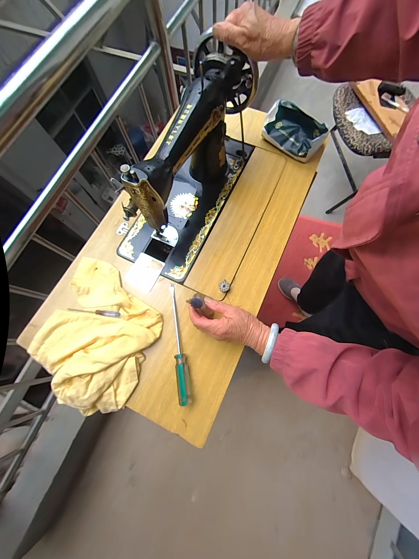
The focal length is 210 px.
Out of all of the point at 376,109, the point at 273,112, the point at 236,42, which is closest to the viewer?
the point at 236,42

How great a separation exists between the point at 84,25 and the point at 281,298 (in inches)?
46.47

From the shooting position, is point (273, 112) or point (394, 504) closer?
point (273, 112)

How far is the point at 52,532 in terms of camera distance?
2.806ft

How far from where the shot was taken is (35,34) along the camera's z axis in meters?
1.71

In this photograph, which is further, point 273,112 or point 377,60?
point 273,112

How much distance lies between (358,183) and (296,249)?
0.61 m

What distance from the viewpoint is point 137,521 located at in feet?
3.02

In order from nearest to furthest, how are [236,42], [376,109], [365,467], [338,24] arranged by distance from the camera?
[338,24] → [236,42] → [365,467] → [376,109]

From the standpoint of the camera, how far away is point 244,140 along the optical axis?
57.4 centimetres

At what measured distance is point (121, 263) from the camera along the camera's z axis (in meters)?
0.48

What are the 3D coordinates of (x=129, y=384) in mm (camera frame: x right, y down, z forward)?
(-151, 199, 399)

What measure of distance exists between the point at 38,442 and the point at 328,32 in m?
1.42

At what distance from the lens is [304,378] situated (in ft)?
1.05

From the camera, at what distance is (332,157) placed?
133.3cm

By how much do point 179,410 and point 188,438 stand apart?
0.05 metres

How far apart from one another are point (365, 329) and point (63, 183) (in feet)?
2.68

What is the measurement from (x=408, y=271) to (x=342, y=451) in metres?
1.20

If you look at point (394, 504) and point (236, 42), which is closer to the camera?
point (236, 42)

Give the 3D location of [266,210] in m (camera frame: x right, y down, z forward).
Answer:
(0.138, -0.167, 0.513)

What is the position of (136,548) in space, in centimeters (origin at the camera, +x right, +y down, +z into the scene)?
(-30.2, 110.9, 87.1)

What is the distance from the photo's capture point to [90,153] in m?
0.62

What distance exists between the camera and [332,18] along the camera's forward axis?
0.29 meters
